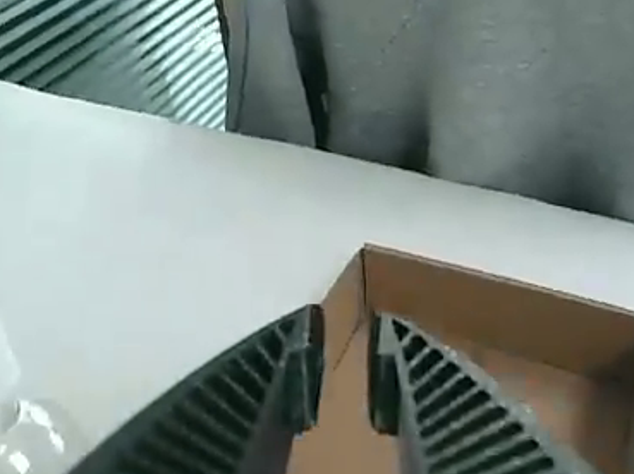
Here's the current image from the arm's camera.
(1) How far is the surface at column 406, row 109 away from the surface at column 576, row 392? Answer in centimetres. Answer in JSON.
Solution: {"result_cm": 22.7}
(2) What's the z-distance of the surface at column 131, row 203 from the camera? Answer in centimetres. Answer in JSON.
Solution: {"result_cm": 53.4}
(3) need distance the surface at column 557, row 280 to the surface at column 633, row 346
Answer in centimetres. Answer in JSON.
Solution: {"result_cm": 9.2}
(4) Tell me the distance from the viewpoint to the surface at column 322, row 431. Answer in centimetres. Answer in JSON.
Solution: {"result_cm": 38.6}
(5) Between the surface at column 581, row 364 and the surface at column 406, row 109, which is further from where the shot was taken? Answer in JSON.
Solution: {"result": "surface at column 406, row 109"}
(6) camera to the surface at column 576, row 392 distance pls
Answer in centimetres. Answer in JSON.
Solution: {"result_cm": 38.2}
(7) What's the camera's distance to the surface at column 557, row 280? Answer in centimetres. Answer in JSON.
Solution: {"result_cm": 44.5}
